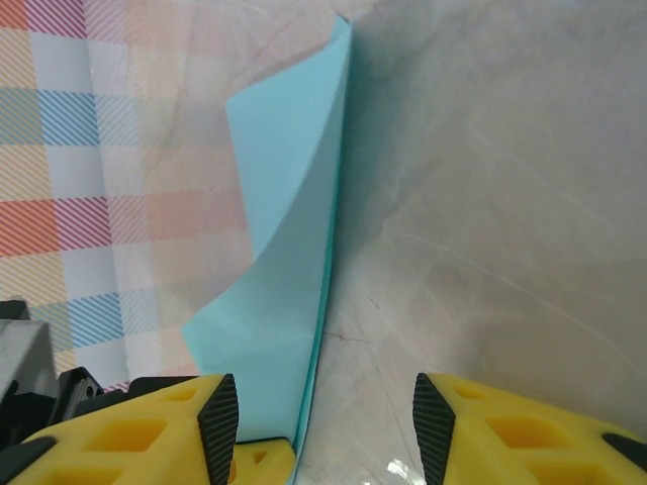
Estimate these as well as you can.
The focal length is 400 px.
(1) How far back is the surface at (210, 87) relative to the surface at (472, 310), as seen by the camera?
[A] 59 mm
[B] 451 mm
[C] 229 mm
[D] 116 mm
Solution: D
(2) At what distance from the camera does the surface at (241, 262) appear?
[A] 114 mm
[B] 359 mm
[C] 202 mm
[D] 64 mm
Solution: C
(3) How far does the camera sit from the surface at (299, 316)?
[A] 349 mm
[B] 87 mm
[C] 220 mm
[D] 139 mm
Solution: D
(4) Need to know if the surface at (498, 263) is further from the camera than the surface at (183, 358).
[A] No
[B] Yes
Solution: A
(5) How far away from the viewer does the surface at (301, 24) sit?
[A] 133 mm
[B] 216 mm
Solution: A
